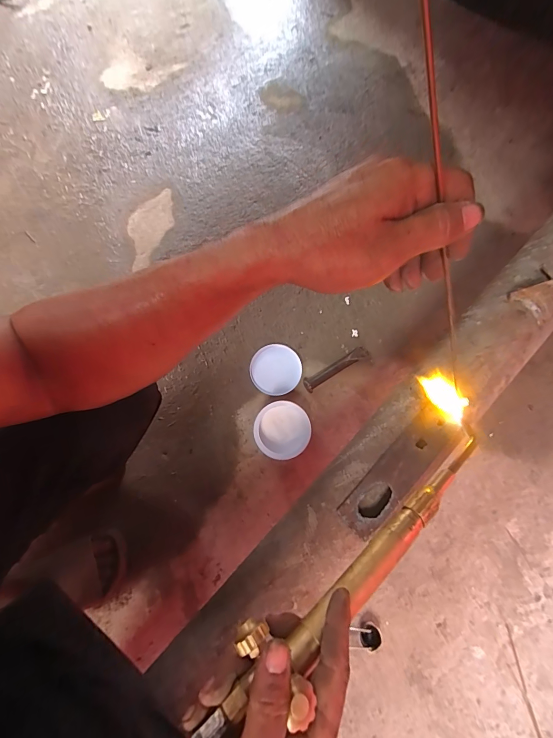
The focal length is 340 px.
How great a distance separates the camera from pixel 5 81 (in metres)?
0.85

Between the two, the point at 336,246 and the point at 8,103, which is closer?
the point at 336,246

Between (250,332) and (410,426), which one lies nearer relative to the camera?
(410,426)

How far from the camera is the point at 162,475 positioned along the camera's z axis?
25.87 inches

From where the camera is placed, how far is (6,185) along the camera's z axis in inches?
31.02

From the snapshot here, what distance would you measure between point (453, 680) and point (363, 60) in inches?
52.35

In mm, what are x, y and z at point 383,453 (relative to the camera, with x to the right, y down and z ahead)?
(141, 110, 443)

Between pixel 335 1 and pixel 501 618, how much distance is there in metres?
1.44

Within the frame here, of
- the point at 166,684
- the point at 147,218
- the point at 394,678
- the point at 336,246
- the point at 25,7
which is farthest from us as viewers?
the point at 25,7

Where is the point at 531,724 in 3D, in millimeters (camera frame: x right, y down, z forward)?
(425, 591, 561)

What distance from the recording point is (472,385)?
452mm

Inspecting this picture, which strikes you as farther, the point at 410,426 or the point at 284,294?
the point at 284,294

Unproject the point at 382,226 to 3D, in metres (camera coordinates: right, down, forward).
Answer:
(0.057, -0.076, 0.180)

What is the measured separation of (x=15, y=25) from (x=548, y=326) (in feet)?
4.75

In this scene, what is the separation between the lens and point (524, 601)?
60.4cm

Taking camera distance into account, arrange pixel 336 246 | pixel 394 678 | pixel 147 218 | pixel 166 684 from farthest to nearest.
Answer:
1. pixel 147 218
2. pixel 394 678
3. pixel 166 684
4. pixel 336 246

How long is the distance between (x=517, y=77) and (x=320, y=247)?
1.01m

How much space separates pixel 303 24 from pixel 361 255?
1.06 meters

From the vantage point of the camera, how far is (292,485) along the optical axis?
0.65 m

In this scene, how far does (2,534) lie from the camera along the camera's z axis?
0.36 metres

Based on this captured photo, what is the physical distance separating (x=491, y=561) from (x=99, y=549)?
0.72 meters

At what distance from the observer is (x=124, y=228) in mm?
774

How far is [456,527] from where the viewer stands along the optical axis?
2.090 ft
